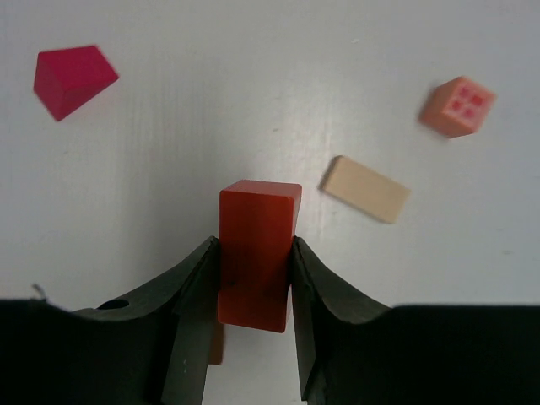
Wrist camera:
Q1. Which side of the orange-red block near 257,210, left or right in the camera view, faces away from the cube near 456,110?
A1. left

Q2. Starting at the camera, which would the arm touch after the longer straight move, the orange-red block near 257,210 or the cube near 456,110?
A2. the cube

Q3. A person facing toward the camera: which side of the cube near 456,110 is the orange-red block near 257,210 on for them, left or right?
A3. right

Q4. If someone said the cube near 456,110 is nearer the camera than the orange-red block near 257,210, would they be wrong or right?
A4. wrong

